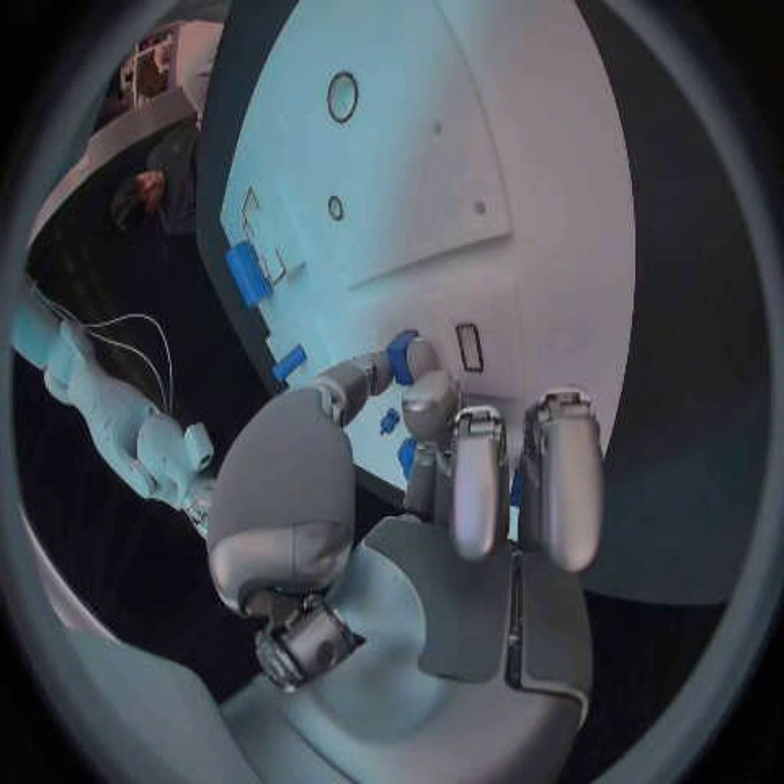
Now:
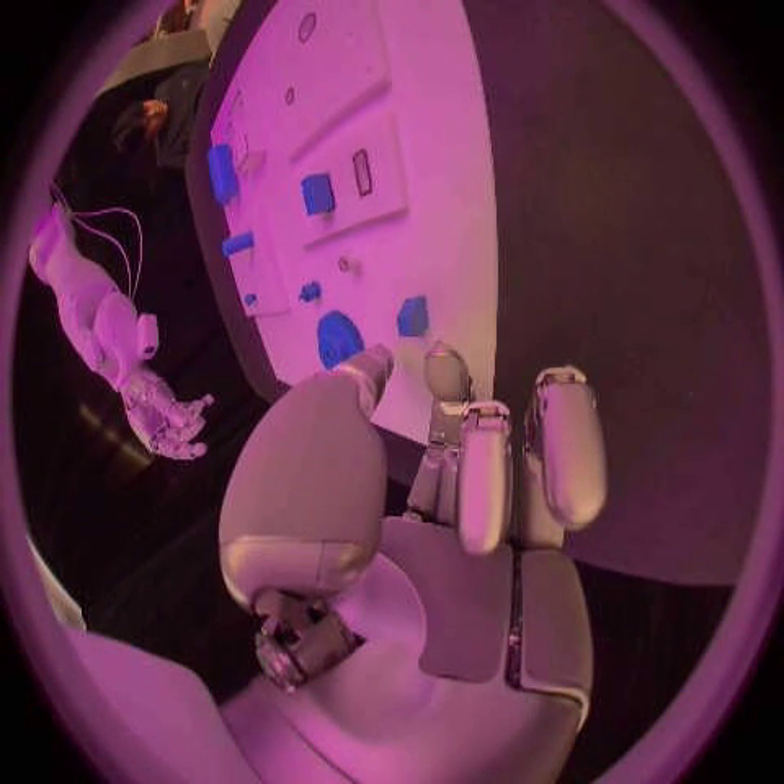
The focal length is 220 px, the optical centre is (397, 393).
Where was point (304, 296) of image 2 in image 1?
[384, 430]
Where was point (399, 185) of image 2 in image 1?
[519, 375]
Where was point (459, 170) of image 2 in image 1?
[587, 368]
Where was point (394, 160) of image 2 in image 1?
[515, 348]
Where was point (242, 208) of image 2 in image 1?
[281, 311]
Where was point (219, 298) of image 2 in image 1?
[259, 370]
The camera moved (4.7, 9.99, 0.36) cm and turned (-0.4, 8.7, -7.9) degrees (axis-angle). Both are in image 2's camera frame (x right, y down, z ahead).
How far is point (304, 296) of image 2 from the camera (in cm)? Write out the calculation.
Match in image 1: (384, 430)
Lens distortion: too large to triangulate
Depth ≈ 19.5 cm
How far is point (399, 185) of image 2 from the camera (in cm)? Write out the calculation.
Match in image 1: (519, 375)
Lens distortion: too large to triangulate
Depth ≈ 11.1 cm
